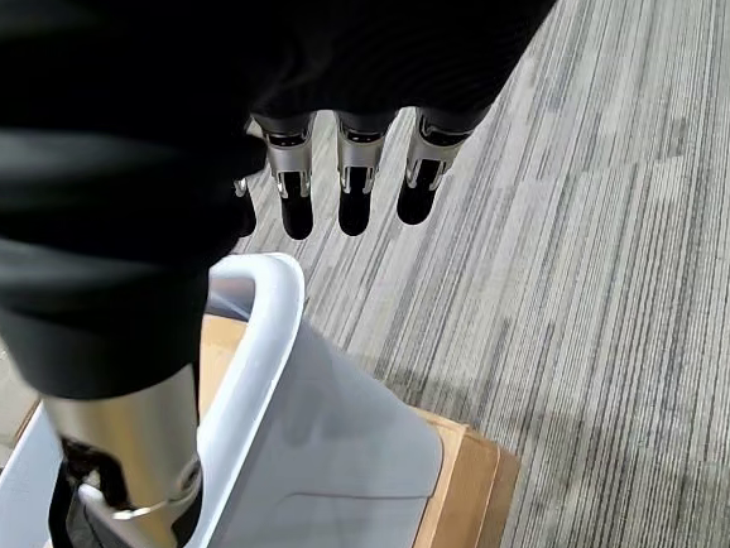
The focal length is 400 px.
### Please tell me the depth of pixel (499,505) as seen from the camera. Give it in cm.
46.0

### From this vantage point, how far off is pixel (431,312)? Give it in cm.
71.4

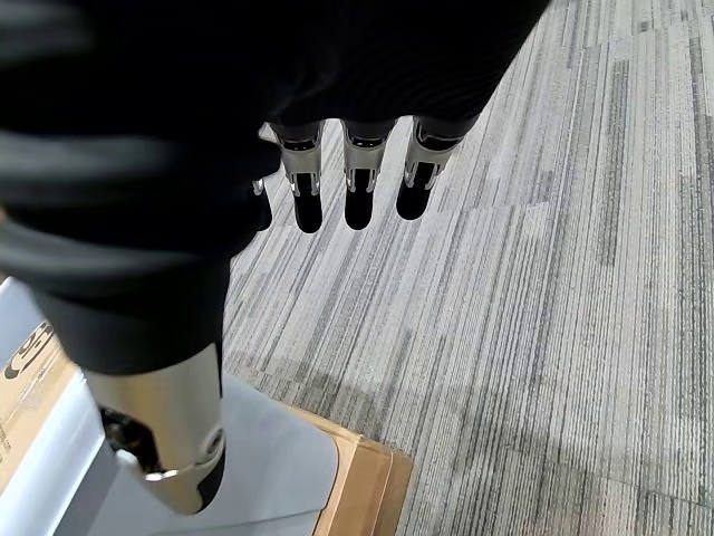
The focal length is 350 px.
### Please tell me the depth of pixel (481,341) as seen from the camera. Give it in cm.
53.5

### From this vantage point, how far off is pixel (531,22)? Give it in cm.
6.8

